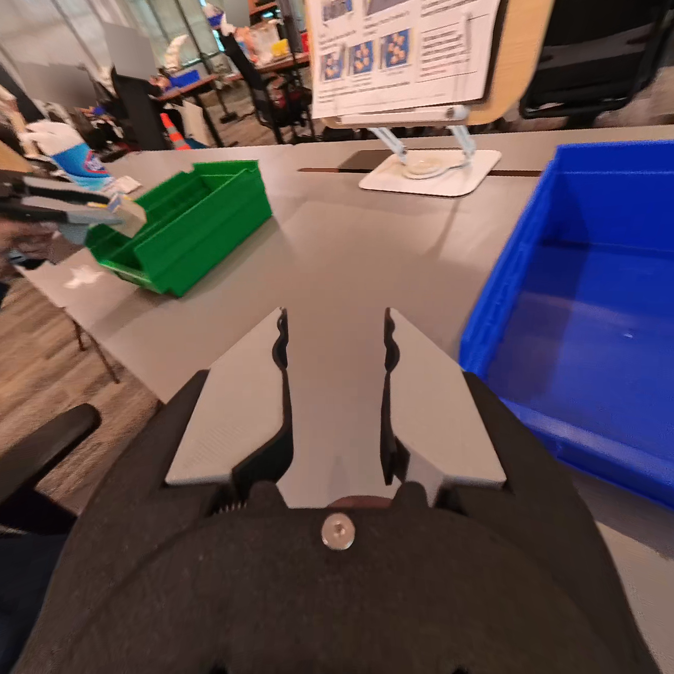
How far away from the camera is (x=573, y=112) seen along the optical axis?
1.472 meters

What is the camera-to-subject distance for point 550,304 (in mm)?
293

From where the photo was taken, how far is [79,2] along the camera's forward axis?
15.623 feet

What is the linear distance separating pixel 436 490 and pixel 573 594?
2.5 cm

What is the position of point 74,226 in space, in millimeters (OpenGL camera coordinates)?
(-368, 155, -396)

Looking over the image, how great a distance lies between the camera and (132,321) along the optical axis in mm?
471

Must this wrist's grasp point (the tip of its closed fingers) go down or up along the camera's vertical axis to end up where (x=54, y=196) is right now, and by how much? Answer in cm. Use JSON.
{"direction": "up", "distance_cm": 18.2}

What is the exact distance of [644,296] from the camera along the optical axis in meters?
0.273

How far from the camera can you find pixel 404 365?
95mm

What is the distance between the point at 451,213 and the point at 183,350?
45.0cm

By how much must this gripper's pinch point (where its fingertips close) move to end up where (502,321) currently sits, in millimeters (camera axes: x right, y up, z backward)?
(156, 0, -113)

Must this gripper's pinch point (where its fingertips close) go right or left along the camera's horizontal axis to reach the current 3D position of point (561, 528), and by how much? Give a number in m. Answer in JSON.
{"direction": "right", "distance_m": 0.043}

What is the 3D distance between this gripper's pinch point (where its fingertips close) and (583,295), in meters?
0.290

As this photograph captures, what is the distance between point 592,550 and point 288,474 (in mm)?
236

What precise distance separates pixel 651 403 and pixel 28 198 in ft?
2.252

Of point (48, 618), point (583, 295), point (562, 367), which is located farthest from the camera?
point (583, 295)

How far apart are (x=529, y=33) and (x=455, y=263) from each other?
0.240m

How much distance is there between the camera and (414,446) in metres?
0.069

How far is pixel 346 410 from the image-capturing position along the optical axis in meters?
0.278

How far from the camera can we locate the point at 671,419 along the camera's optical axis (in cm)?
20.7

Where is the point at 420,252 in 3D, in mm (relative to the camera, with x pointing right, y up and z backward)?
(118, 119, -401)

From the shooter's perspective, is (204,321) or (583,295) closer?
(583,295)

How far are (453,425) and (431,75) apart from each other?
1.556ft

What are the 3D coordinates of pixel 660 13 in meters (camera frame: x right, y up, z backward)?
(1.282, 1.282, -1.121)

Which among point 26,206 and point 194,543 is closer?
point 194,543

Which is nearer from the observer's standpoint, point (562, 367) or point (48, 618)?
point (48, 618)

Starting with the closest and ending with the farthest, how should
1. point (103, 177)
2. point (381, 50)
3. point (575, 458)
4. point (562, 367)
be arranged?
point (575, 458) → point (562, 367) → point (381, 50) → point (103, 177)
